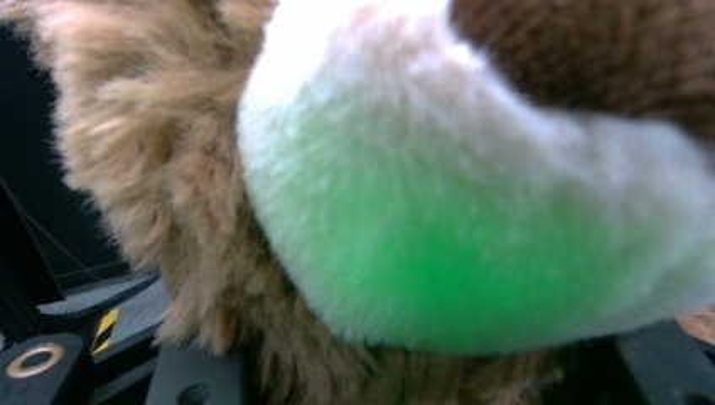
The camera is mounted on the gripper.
Input: Are the camera and the spot at pixel <49, 302> separated by more than 9 ft?
a. No
b. Yes
Output: a
Input: Give me the range from the camera to the spot at pixel <59, 296>.
a. 7.3 ft
b. 2.8 ft
c. 4.6 ft
d. 11.7 ft
Output: c
Input: Who is nearer to the camera, the spot at pixel <27, 331> or the spot at pixel <64, 311>?
a. the spot at pixel <64, 311>
b. the spot at pixel <27, 331>
Output: b
